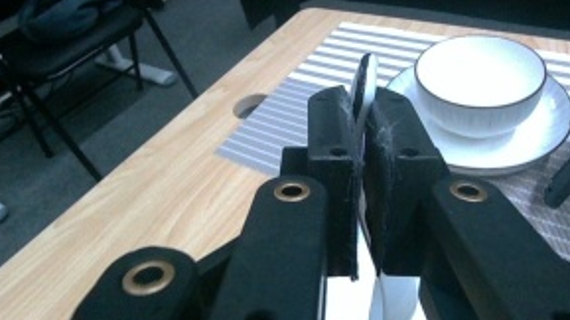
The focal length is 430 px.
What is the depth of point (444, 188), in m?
0.074
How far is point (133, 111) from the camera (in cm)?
164.7
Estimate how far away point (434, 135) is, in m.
0.430
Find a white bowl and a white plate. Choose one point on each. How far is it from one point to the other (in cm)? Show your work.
White bowl: pixel (480, 72), depth ≈ 43.3 cm
White plate: pixel (498, 155), depth ≈ 39.5 cm
Gap in the image plane ≈ 8.0 cm
Depth gap = 43.3 - 39.5 = 3.8 cm
Total distance = sqrt(gap in the image plane^2 + depth gap^2) = sqrt(8.0^2 + 3.8^2) = 8.9 cm
